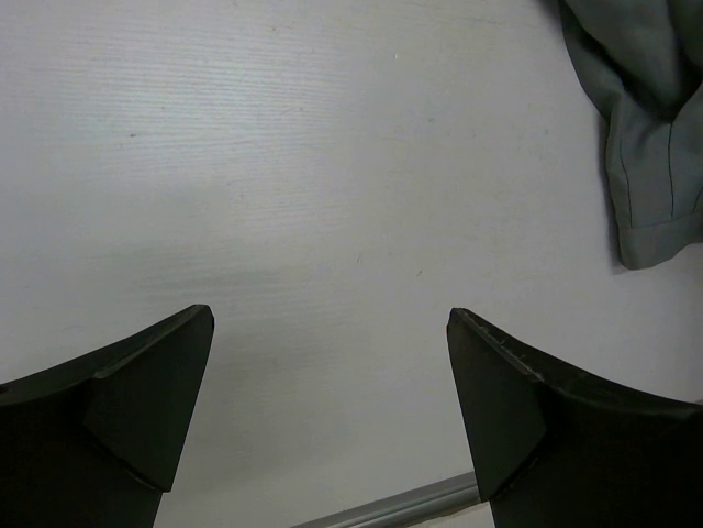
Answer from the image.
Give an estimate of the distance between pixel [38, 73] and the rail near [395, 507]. Approximately 39.9 cm
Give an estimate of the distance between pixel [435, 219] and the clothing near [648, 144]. Approximately 23.2 cm
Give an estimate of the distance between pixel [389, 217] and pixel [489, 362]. Approximately 22.9 cm
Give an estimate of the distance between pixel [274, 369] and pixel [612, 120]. Approximately 36.5 cm
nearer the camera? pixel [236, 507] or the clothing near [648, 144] Pixel [236, 507]
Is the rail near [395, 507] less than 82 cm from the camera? Yes
